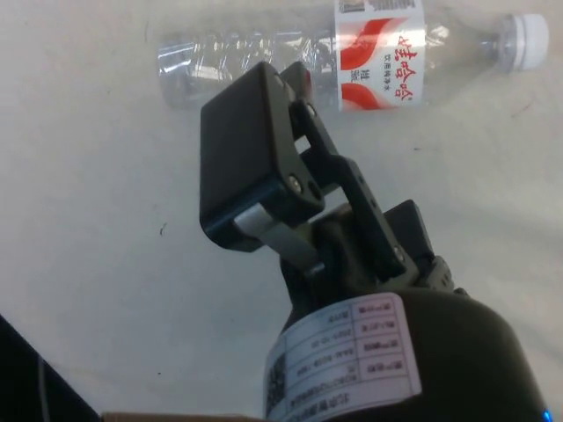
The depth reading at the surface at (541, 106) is 37.4 centimeters.
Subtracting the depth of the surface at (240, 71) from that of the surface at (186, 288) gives 20.1 centimeters.
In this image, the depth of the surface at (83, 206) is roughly 46.3 centimeters.
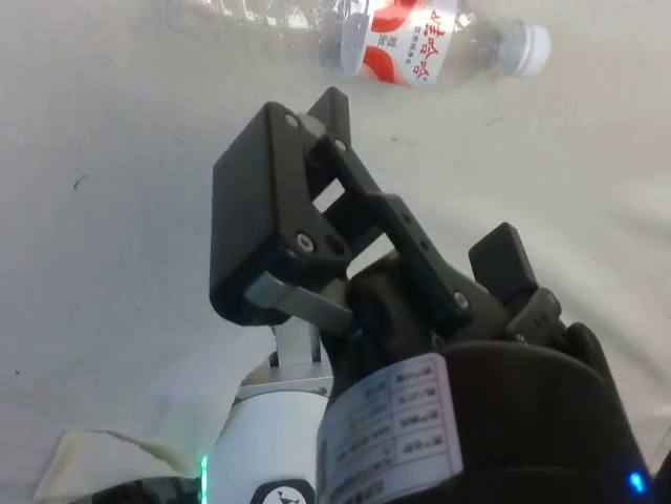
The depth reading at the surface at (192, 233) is 49.4 centimeters.
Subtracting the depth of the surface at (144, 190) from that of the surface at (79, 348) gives 9.0 centimeters.
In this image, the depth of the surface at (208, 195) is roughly 47.4 centimeters.
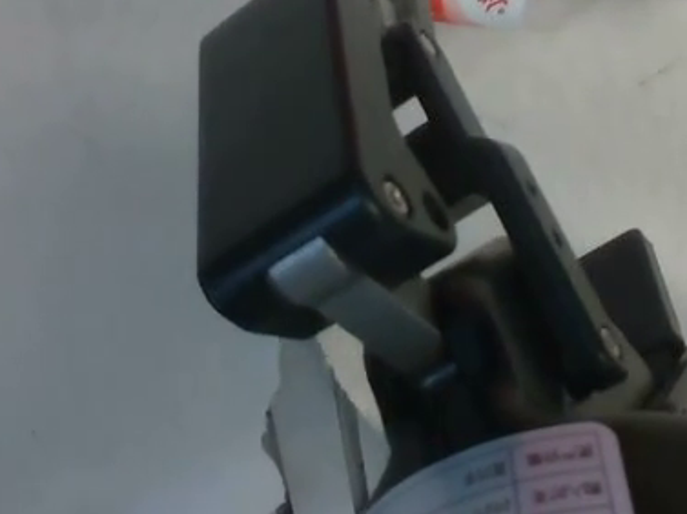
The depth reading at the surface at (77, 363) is 50.4 centimeters.
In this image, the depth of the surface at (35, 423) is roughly 52.4 centimeters.
